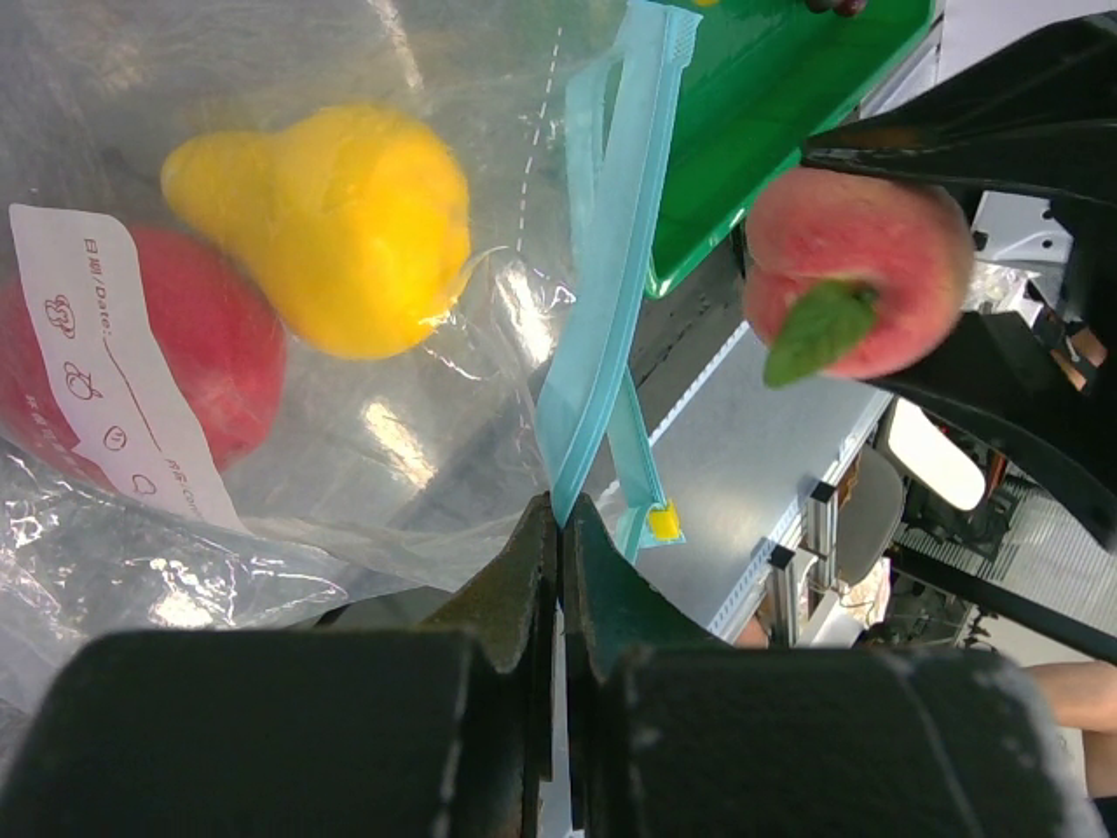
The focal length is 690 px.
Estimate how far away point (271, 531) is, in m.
0.294
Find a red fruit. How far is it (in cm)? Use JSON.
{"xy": [215, 358], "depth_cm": 18.6}
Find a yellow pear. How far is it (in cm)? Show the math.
Position in the image: (342, 208)
Edges: (258, 285), (421, 122)
Span in the image = sqrt((421 - 258)^2 + (285 - 122)^2) = 231 px
Actual span ≈ 6.5 cm
Depth = focal length * actual span / span in the image = 690 * 6.5 / 231 = 19.4 cm
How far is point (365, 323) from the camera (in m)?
0.194
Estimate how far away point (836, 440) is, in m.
0.906
